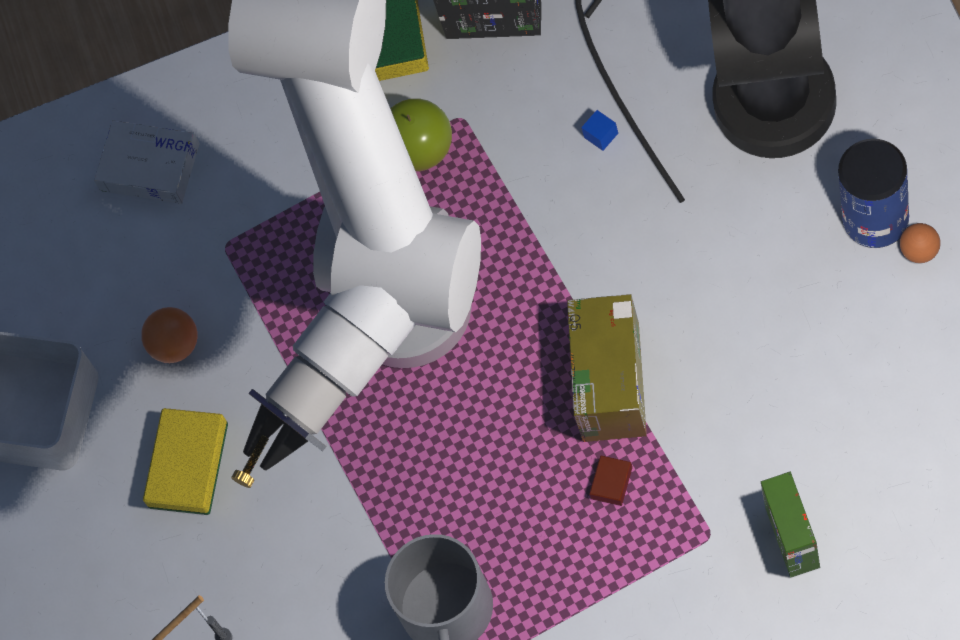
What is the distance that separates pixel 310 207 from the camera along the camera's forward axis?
3124mm

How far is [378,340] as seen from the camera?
2621 mm

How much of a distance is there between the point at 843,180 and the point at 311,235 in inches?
22.08

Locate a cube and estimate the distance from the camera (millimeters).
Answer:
(600, 130), 3081 millimeters

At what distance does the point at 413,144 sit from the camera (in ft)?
10.052

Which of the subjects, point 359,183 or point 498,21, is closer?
point 359,183

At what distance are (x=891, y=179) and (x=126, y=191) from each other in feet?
2.628

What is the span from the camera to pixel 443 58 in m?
3.168

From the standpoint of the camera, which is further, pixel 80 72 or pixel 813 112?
pixel 80 72

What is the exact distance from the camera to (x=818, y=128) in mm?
3039

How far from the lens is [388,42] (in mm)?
3144

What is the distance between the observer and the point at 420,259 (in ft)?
8.540

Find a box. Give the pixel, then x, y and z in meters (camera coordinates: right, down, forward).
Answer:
(606,368), at (0.122, 0.047, 2.924)

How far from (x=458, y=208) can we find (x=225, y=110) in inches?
11.04

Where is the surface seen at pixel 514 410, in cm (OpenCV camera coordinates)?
(3.4, 9.0, 300.5)

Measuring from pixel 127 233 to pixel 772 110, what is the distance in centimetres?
68.0

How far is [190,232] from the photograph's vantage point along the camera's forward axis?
123.39 inches

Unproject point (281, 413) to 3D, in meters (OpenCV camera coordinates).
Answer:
(-0.173, 0.081, 2.635)
